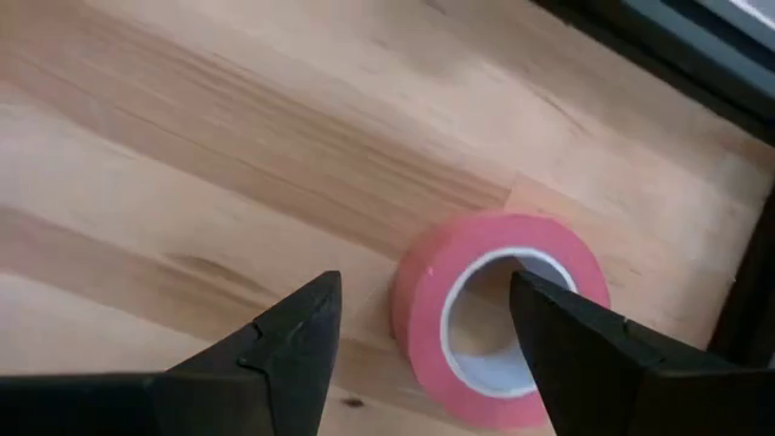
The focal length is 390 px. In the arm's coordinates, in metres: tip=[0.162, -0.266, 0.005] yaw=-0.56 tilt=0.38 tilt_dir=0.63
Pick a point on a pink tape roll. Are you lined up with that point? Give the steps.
Pink tape roll: at (482, 385)
Where the gripper would land: (433, 285)
Error right in the image ≈ 0.016 m
Error up in the image ≈ -0.030 m
Image right, in the arm's axes = (cos(yaw), sin(yaw)) = (cos(-0.56), sin(-0.56)) = (0.847, -0.531)
Image up, in the arm's axes = (-sin(yaw), cos(yaw)) = (0.531, 0.847)
Move = error right * image right + error up * image up = 0.016 * (0.847, -0.531) + (-0.030) * (0.531, 0.847) = (-0.002, -0.034) m
Goal = tip + move = (0.162, -0.266) + (-0.002, -0.034) = (0.160, -0.300) m
Distance to move = sqrt((-0.002)^2 + (-0.034)^2) = 0.034 m
Lined up (within 0.02 m)? 0.034 >= 0.02, so no
